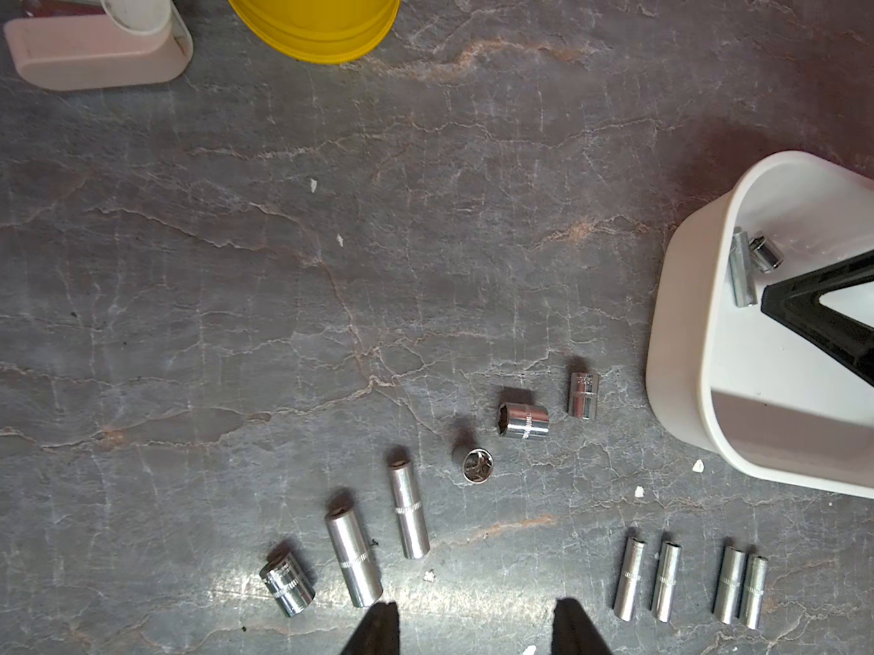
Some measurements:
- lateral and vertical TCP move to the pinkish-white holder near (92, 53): left 0.161 m, up 0.121 m
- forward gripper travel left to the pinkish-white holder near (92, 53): 0.157 m
